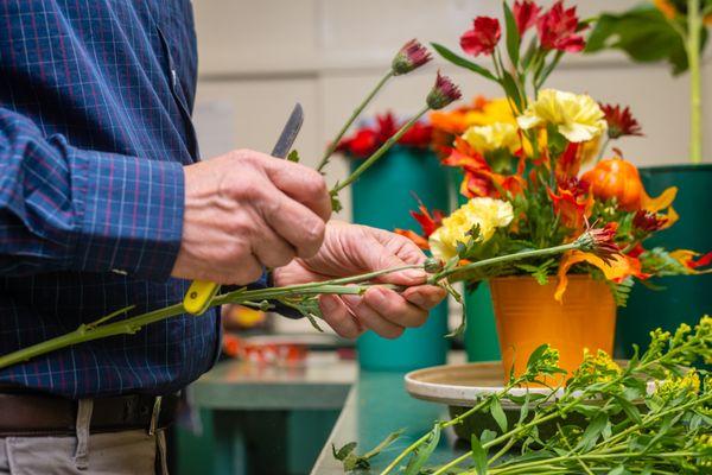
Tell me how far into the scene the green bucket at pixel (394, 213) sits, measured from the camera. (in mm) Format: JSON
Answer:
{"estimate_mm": 2103}
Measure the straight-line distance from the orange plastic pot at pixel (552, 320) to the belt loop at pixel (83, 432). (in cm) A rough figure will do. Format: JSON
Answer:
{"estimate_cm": 44}
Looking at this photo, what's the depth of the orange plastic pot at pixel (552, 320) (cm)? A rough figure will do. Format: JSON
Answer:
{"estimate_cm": 132}
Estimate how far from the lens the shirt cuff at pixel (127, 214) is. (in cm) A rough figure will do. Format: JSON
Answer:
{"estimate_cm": 108}
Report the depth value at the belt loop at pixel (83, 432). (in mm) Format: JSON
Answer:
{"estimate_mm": 1199}
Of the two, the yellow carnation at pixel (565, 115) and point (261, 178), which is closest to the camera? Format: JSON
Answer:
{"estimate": "point (261, 178)"}
